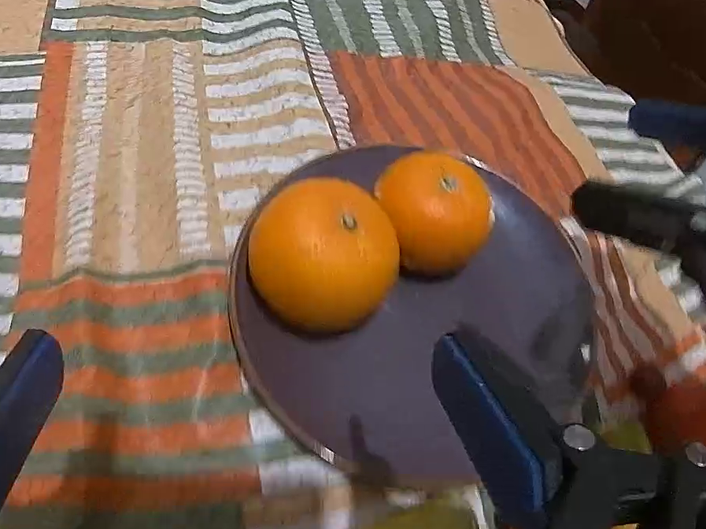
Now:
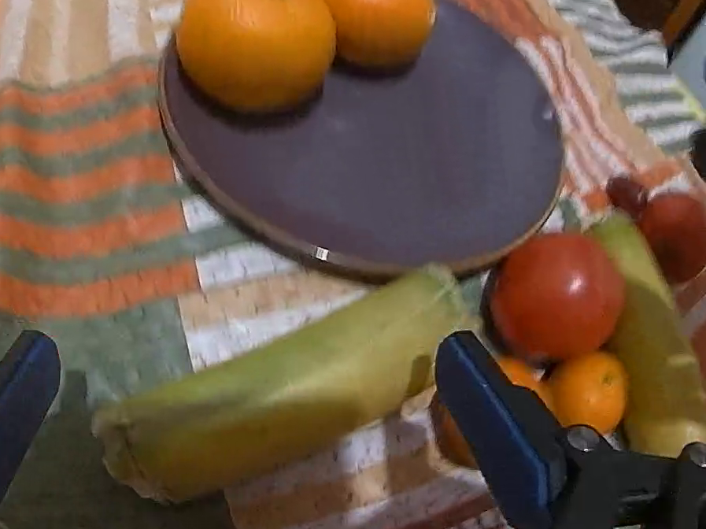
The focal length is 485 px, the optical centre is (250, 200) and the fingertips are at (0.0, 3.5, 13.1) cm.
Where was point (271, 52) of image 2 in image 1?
[339, 281]
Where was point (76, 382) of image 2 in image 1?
out of view
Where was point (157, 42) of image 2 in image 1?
[226, 238]
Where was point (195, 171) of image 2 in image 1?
[261, 391]
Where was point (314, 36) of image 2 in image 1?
[380, 269]
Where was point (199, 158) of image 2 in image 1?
[265, 381]
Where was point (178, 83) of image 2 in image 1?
[247, 292]
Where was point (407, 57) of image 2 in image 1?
[464, 259]
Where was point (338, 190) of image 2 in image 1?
[388, 405]
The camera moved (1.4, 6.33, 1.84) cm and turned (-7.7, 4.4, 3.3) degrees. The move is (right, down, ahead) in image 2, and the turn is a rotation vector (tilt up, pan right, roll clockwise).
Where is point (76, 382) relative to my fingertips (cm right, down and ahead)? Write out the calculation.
Same point in image 1: out of view, so can't triangulate
Depth by eye: about 13.9 cm
Right of the camera: about -5.5 cm
Down from the camera: about 5.8 cm
Offset = (right, down, depth) - fingertips = (-5.5, 5.8, 13.9) - (0.0, 3.5, 13.1) = (-5.5, 2.3, 0.8) cm
If I closed now, would that point be between the fingertips? no
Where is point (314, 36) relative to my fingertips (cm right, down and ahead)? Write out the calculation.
Same point in image 1: (380, 269)
Lens distortion: small
Without the rotation = (380, 269) rotated by (7.7, -4.4, -3.3) degrees = (342, 196)
Shift in y = 196 - 36 = 160 px
Pixels from centre = 196 - 200 = -4 px
Depth = (focal length * move down - pixels from centre * move ahead) / shift = (485 * 6.33 - (-4) * 1.84) / 160 = (3070.05 - (-7.36)) / 160 = 3077.41 / 160 = 19.2 cm
Right of the camera: about 2.6 cm
Down from the camera: about -6.8 cm
Offset = (right, down, depth) - fingertips = (2.6, -6.8, 19.2) - (0.0, 3.5, 13.1) = (2.6, -10.3, 6.1) cm
If I closed now, would that point be between the fingertips? no
